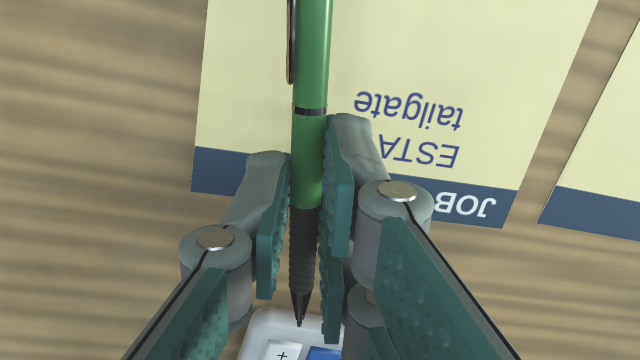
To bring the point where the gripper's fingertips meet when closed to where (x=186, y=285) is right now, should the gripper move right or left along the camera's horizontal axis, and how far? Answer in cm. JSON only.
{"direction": "left", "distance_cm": 2.0}

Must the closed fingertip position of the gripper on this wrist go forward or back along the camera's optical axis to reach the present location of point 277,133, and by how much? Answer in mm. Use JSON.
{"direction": "forward", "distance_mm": 58}

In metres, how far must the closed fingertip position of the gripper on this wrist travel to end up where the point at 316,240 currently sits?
0.024

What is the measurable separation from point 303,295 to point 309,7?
9.3 cm

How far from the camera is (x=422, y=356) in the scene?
68mm

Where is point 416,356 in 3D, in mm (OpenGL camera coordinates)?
(15, -27, -70)

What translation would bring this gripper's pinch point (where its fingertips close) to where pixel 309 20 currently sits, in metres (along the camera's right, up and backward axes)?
(0.002, 0.048, 0.013)

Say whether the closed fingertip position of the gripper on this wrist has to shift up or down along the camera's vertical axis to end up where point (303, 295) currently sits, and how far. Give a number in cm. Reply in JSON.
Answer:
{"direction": "down", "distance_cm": 3.2}

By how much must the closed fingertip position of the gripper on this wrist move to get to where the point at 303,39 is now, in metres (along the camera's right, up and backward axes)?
(0.000, 0.044, 0.010)

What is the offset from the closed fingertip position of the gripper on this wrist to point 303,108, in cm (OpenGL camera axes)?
(0.0, 2.7, 0.3)

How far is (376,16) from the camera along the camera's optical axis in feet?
0.568

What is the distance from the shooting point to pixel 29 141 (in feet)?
0.586

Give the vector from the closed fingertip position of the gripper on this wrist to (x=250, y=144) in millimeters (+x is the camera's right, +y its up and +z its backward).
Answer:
(-24, 22, -59)

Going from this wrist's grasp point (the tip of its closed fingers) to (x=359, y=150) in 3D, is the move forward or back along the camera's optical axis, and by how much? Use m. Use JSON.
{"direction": "back", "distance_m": 0.021}

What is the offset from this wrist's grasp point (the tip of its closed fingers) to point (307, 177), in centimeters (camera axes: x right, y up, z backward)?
(0.1, 0.8, -0.6)

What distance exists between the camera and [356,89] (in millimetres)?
184

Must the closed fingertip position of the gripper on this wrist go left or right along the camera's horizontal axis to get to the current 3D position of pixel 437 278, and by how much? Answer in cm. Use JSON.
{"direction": "right", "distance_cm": 2.2}

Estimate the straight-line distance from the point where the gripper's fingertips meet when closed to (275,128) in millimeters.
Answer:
65
